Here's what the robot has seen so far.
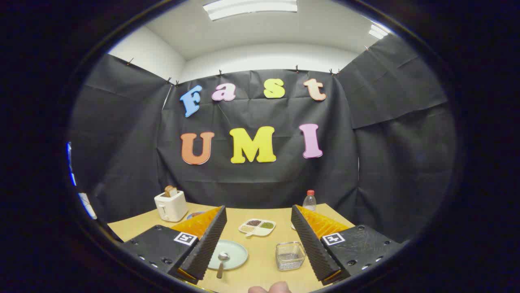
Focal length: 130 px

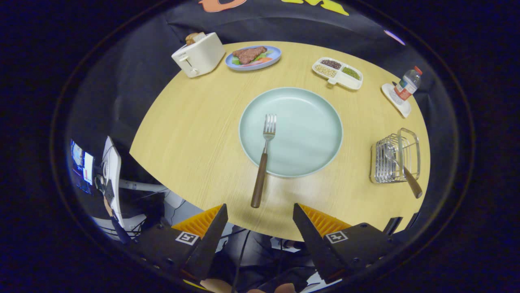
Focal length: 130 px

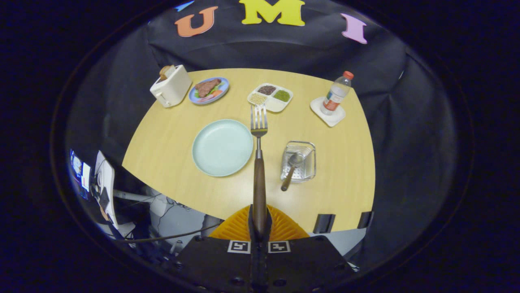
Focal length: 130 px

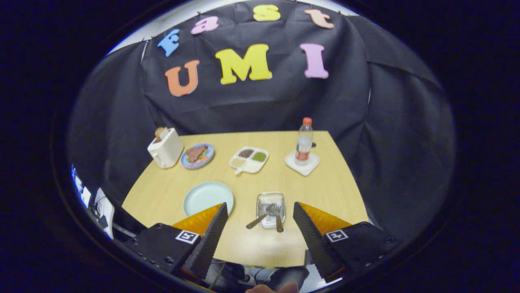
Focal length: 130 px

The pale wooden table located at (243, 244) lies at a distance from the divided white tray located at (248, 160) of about 41.6 cm.
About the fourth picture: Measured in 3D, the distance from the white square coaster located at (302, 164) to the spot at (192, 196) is 47.6 cm.
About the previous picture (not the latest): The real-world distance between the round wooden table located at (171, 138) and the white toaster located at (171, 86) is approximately 26.8 cm.
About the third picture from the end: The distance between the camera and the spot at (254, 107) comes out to 26.9 cm.
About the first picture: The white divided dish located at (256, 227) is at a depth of 52.4 cm.
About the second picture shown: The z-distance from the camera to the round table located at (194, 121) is 30.2 cm.
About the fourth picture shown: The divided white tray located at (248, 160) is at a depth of 60.3 cm.
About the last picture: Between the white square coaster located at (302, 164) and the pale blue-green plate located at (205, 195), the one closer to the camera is the pale blue-green plate.
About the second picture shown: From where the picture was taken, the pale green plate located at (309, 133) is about 25.0 cm away.
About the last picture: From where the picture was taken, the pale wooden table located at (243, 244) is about 28.2 cm away.
